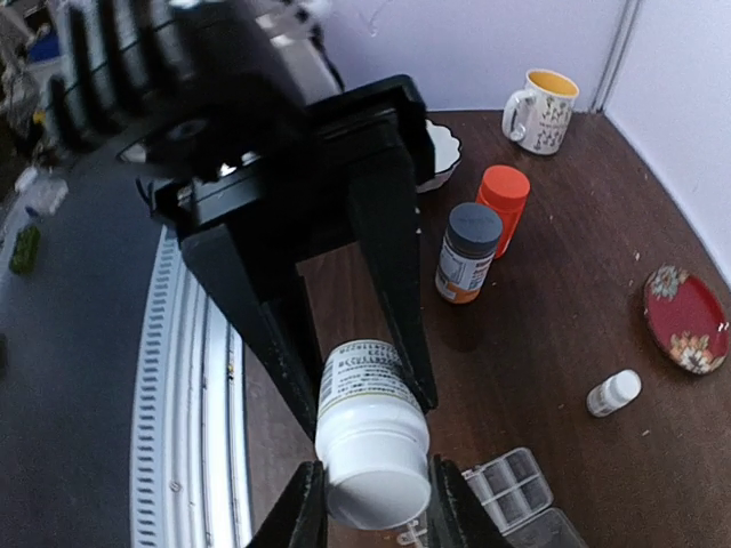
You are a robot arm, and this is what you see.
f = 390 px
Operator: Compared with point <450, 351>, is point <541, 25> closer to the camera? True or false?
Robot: false
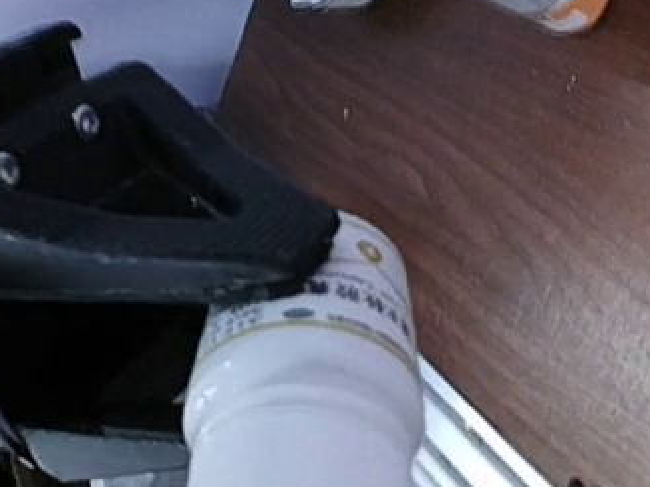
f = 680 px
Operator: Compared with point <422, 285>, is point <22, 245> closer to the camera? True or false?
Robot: true
